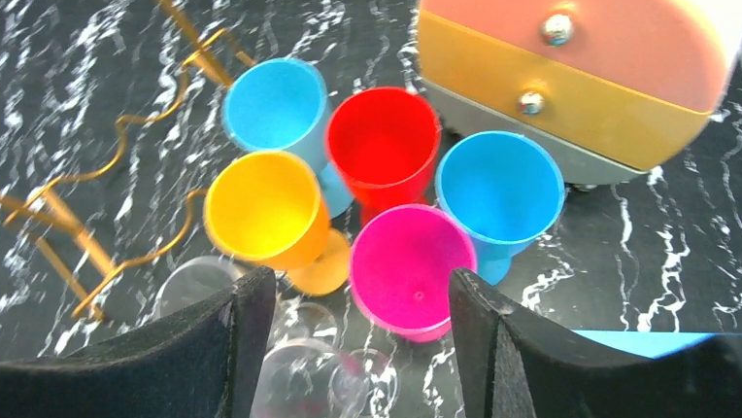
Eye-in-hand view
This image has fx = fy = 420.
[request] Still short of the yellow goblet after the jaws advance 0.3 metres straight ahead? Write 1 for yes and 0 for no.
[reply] 0
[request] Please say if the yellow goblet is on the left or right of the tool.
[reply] left
